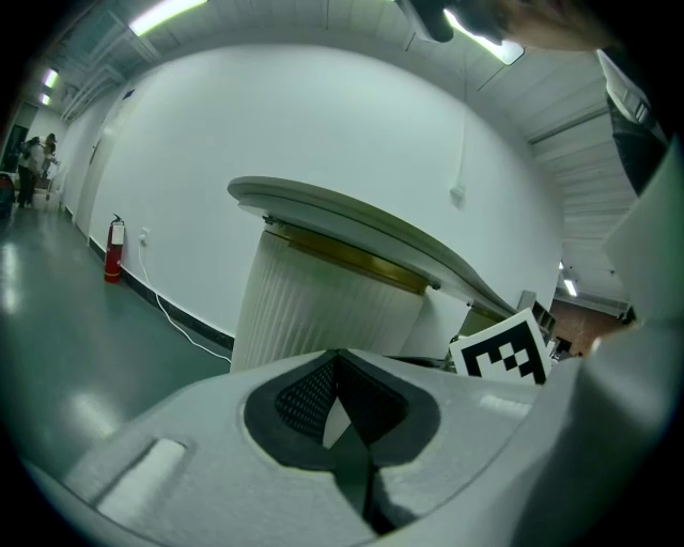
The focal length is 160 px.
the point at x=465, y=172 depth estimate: 75 centimeters
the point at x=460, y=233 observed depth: 80 centimeters
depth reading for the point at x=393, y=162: 72 centimeters
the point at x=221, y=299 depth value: 74 centimeters
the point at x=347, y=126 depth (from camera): 68 centimeters
